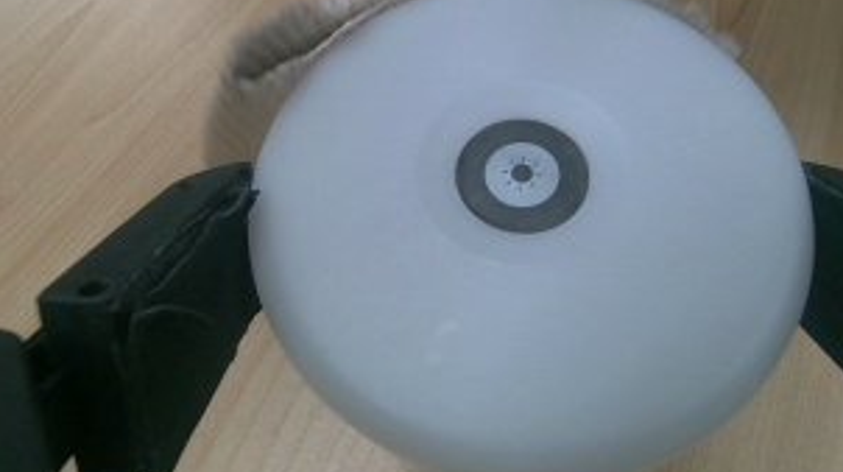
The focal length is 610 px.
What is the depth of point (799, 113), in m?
0.234
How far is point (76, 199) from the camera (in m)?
0.231
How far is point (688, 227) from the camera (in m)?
0.074
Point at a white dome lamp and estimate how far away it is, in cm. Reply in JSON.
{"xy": [531, 224], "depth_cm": 7.4}
